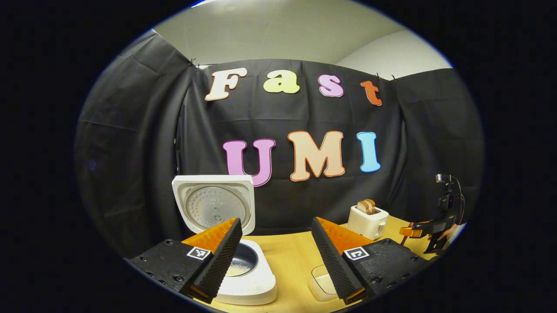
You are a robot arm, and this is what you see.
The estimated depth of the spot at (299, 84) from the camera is 29.6 inches.
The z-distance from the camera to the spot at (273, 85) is 29.9 inches.
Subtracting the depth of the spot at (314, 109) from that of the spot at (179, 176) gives -17.1 inches.
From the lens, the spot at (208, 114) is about 29.5 inches away.
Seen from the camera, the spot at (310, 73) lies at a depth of 29.5 inches.
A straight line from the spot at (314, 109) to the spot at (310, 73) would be 12.8 inches long.
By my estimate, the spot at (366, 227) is 17.5 inches from the camera.
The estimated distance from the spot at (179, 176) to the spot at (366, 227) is 28.5 inches.
